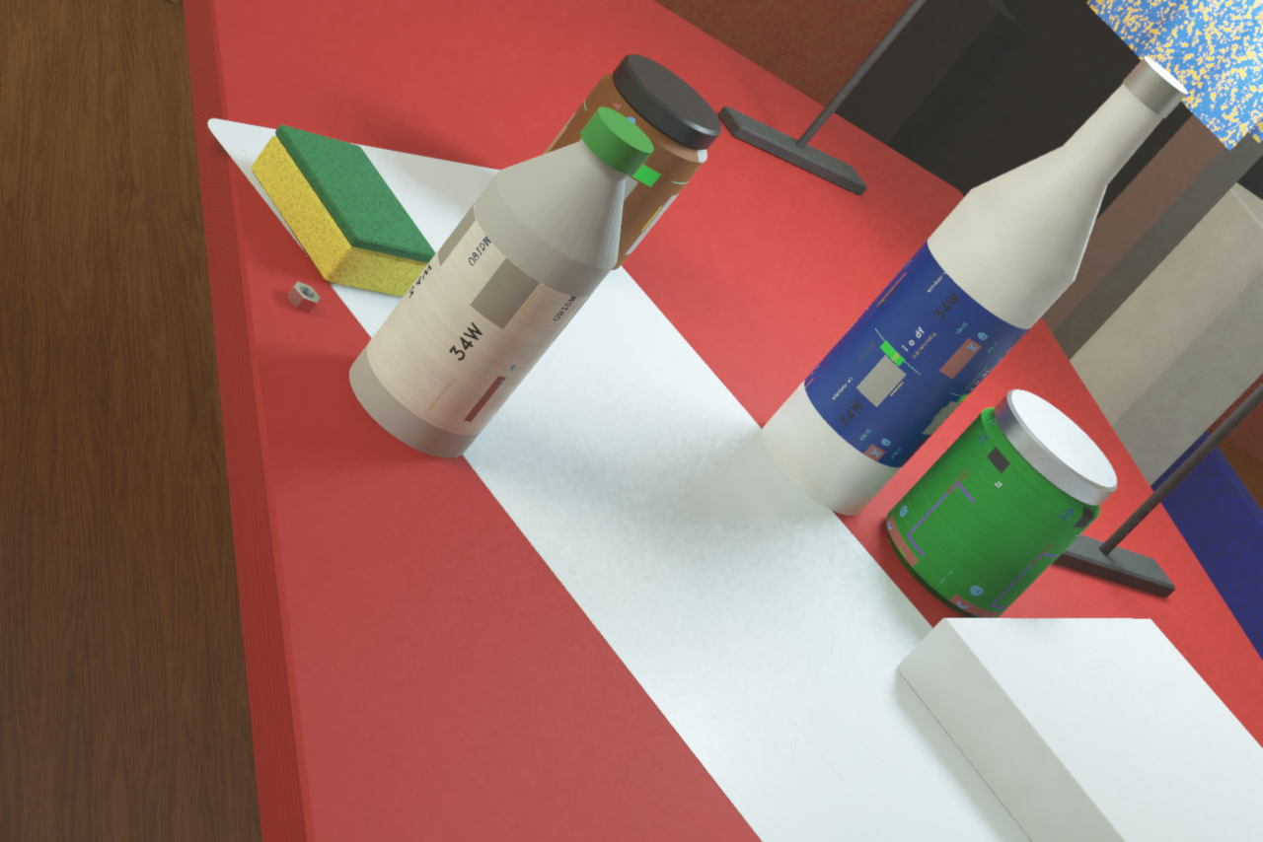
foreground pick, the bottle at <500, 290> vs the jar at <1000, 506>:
bottle
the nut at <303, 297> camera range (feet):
3.2
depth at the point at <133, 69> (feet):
9.4
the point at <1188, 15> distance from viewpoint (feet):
4.8
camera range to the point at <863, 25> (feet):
14.3
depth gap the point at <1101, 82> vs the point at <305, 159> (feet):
8.0
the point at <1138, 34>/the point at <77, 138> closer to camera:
point at <1138, 34>
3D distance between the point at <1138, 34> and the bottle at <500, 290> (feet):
2.4
